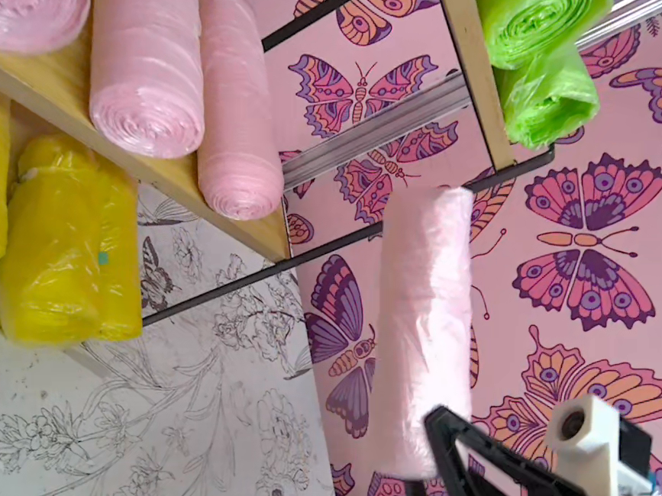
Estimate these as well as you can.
Is the thinner green roll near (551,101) narrower than 30 mm or not?
A) No
B) Yes
A)
Would moving the thinner green roll left or right bring it to the horizontal centre of the image?
A) left
B) right
A)
